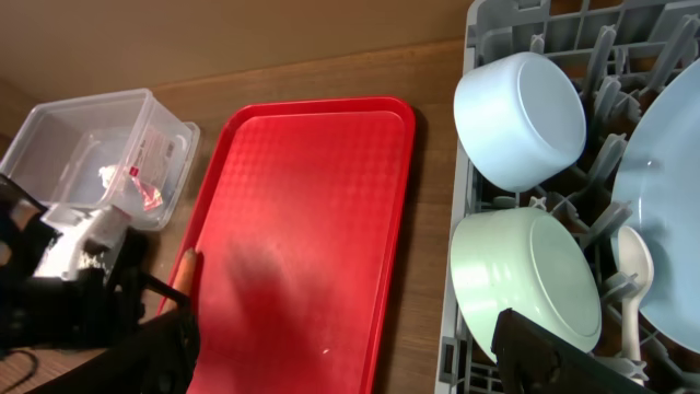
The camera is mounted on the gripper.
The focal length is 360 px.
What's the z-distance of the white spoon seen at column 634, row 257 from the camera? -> Around 9.8 inches.
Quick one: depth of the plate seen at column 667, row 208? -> Around 10.3 inches.
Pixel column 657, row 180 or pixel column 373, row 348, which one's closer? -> Pixel column 657, row 180.
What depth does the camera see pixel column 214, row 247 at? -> Around 18.9 inches.
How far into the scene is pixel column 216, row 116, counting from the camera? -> Around 23.1 inches.
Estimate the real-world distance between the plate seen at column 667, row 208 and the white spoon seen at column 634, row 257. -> Around 2.0 inches.
